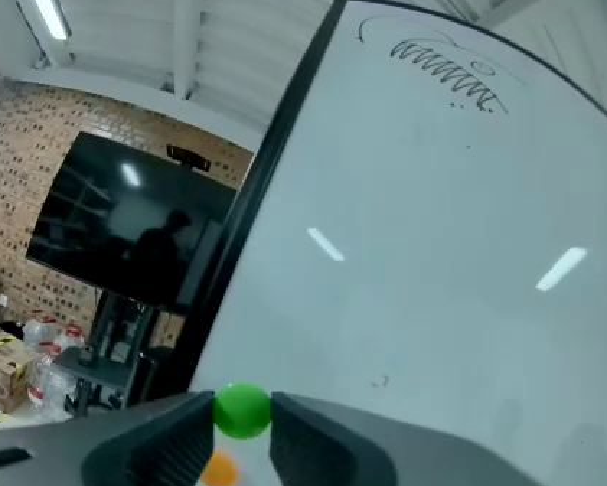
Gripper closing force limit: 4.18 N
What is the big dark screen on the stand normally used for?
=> Showing videos or presentations
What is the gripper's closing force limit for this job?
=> 4.18 N
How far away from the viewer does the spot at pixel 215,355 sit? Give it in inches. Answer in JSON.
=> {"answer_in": 4.4}
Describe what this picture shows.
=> A gripper holds a round green object in front of a large whiteboard with some black scribbles on it, with a dark screen on a stand and a brick wall to the left.
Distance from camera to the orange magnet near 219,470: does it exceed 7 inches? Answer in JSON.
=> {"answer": false}
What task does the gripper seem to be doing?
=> Handling a round green object at a whiteboard
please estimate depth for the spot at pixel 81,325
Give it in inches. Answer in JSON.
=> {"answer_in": 41.0}
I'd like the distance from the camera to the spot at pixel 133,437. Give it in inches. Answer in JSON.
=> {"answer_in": 1.3}
